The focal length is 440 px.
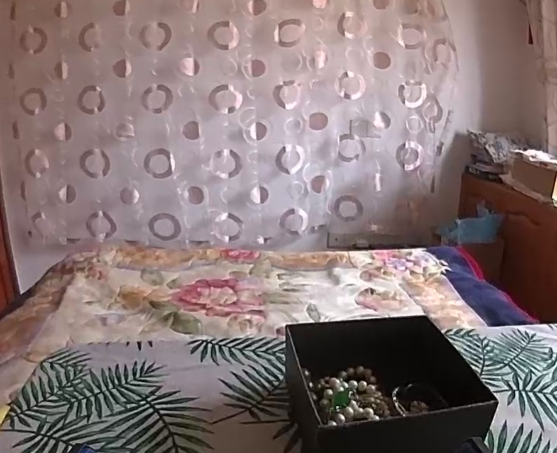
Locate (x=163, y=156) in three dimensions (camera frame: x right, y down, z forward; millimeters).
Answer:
(-556, -358, 2086)

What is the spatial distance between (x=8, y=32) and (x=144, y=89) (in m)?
0.840

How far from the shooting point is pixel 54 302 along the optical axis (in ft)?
3.499

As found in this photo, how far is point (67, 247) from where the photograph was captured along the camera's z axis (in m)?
2.108

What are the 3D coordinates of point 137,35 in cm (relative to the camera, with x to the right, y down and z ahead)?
(-66.9, -96.6, 192.2)

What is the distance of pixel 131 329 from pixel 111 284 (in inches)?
11.66

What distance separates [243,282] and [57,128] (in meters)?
1.367

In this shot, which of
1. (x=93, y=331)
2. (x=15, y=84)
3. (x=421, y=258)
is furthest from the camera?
(x=15, y=84)

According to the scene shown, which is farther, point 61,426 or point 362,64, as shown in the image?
point 362,64

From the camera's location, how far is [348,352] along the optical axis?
356 mm

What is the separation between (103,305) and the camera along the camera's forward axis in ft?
3.621

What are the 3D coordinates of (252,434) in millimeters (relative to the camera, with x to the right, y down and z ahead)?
(-19, 153, 299)

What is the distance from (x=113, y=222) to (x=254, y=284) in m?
1.133

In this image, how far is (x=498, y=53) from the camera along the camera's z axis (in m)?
2.145

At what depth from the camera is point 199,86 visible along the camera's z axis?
6.669 feet

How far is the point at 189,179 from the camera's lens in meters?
2.131

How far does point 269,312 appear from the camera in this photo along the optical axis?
111.8 centimetres

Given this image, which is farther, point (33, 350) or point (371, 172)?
point (371, 172)

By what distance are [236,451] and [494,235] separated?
6.405ft

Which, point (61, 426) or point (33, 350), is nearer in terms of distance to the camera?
point (61, 426)

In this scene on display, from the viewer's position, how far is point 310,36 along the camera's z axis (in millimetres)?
2033

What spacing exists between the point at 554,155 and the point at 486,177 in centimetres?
40.2

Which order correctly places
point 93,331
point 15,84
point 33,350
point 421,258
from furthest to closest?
point 15,84, point 421,258, point 93,331, point 33,350
